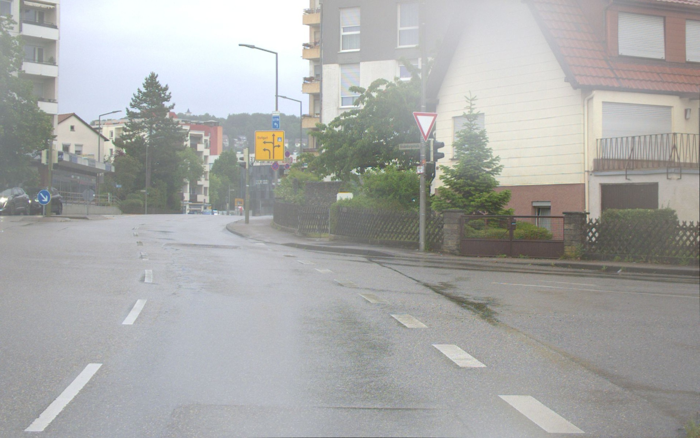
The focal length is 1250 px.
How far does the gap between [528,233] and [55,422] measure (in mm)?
24347

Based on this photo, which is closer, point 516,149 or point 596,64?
point 596,64

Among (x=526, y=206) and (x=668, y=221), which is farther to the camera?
(x=526, y=206)

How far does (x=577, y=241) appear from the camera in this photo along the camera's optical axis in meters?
28.8

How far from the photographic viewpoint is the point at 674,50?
34453 millimetres

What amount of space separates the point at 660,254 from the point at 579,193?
5.34 m

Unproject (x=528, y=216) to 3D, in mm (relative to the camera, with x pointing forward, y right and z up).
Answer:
(29900, 4316, -42)

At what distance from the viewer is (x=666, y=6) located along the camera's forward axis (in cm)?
3424

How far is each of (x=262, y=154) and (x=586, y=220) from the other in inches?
1385

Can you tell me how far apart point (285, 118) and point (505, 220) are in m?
31.8

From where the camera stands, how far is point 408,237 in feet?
109

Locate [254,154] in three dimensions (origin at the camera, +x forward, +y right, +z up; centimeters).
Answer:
(6246, -465, 296)

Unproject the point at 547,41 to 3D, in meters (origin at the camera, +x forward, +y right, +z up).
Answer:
(34.42, 5.49, 4.74)

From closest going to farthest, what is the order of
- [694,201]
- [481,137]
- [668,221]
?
1. [668,221]
2. [694,201]
3. [481,137]

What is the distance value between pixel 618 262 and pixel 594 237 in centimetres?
94

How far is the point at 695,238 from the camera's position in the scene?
29961 millimetres

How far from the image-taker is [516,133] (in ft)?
117

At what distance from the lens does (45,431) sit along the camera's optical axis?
7976mm

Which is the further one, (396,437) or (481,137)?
(481,137)

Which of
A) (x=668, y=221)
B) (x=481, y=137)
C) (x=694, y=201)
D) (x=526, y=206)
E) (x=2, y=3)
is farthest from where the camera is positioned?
(x=2, y=3)

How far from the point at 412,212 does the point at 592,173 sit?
224 inches

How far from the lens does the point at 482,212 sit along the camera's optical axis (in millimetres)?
32183

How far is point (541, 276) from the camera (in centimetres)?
2345
